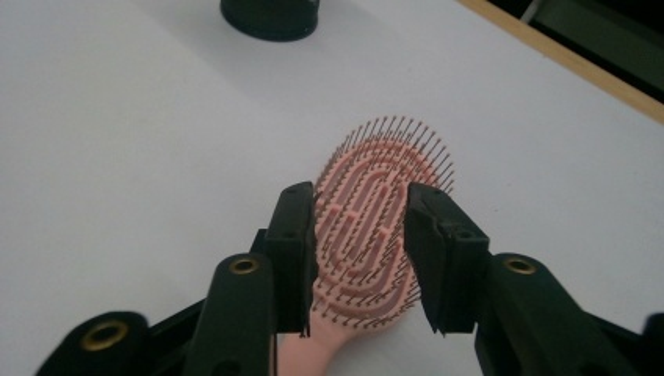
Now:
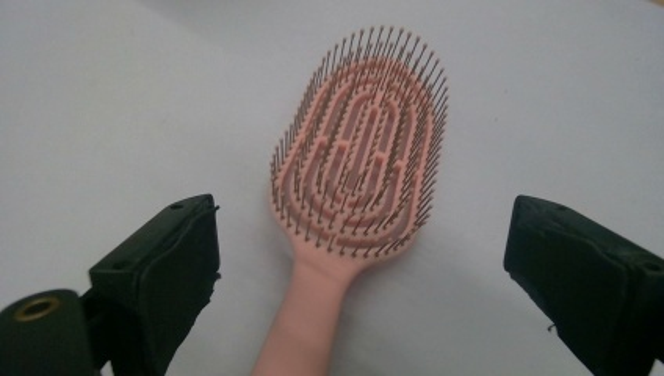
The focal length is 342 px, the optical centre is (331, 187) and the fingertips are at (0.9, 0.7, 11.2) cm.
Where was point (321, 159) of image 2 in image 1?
[331, 225]
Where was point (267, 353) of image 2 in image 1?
out of view
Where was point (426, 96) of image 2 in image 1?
[434, 182]
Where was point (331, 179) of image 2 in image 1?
[336, 246]
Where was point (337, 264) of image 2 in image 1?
[329, 329]
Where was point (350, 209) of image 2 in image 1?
[349, 278]
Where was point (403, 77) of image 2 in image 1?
[416, 162]
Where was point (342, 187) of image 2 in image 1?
[345, 256]
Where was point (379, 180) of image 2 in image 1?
[379, 255]
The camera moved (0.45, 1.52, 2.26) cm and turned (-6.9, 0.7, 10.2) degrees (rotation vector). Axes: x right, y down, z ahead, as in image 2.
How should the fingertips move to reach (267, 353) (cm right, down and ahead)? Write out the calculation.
Same point in image 1: out of view, so can't triangulate
Depth by eye ≈ 12.2 cm
Right of the camera = (x - centre x) * depth / focal length = (267 - 331) * 12.2 / 342 = -2.3 cm
Down from the camera = (y - centre y) * depth / focal length = (353 - 187) * 12.2 / 342 = 5.9 cm
Offset = (right, down, depth) - fingertips = (-2.3, 5.9, 12.2) - (0.9, 0.7, 11.2) = (-3.2, 5.2, 1.0) cm
Between the fingers? no
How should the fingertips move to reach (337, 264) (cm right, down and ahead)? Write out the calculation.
Same point in image 1: (329, 329)
Lens distortion: small, but the point shifts too little to triangulate reliably
Depth by eye ≈ 13.9 cm
Right of the camera = (x - centre x) * depth / focal length = (337 - 331) * 13.9 / 342 = 0.2 cm
Down from the camera = (y - centre y) * depth / focal length = (264 - 187) * 13.9 / 342 = 3.1 cm
Offset = (right, down, depth) - fingertips = (0.2, 3.1, 13.9) - (0.9, 0.7, 11.2) = (-0.7, 2.4, 2.7) cm
Between the fingers? no
